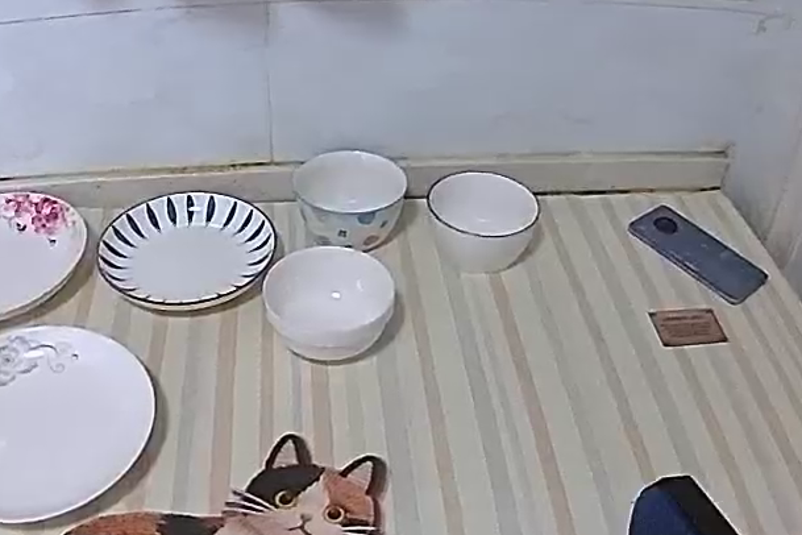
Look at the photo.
**Question:** Which would the camera see as farther away: the large white plate at <33, 424> or the phone at <697, 253>?
**Answer:** The phone

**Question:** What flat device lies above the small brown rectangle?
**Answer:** phone

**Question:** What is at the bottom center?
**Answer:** a calico cat picture

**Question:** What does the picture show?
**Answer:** Several white plates and bowls sit on a striped surface with a phone, a small brown rectangle and a cat picture.

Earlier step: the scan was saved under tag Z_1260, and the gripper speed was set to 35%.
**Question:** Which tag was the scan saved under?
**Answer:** The scan was saved under tag Z_1260.

